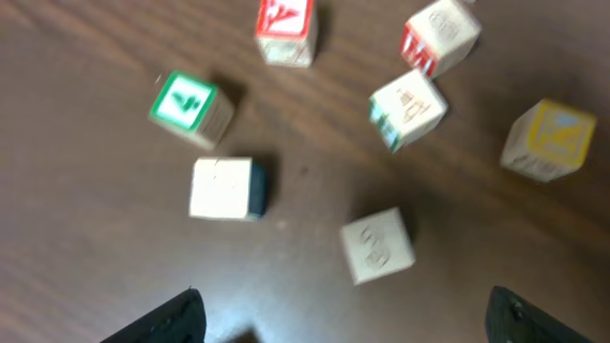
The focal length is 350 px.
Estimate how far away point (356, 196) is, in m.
0.21
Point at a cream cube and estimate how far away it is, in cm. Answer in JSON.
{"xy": [408, 103], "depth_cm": 18.5}
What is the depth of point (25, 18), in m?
0.24
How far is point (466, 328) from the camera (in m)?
0.20
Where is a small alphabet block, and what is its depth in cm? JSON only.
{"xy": [550, 134], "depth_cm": 18.0}
